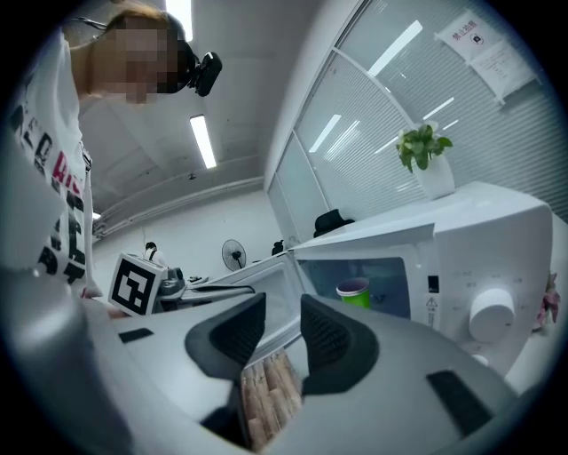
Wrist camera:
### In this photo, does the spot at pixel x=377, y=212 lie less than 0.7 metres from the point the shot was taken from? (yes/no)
no

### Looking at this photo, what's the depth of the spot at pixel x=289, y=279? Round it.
0.4 metres

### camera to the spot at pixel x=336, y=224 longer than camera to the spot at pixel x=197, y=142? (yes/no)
no

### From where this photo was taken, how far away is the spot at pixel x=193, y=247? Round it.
3.1 metres

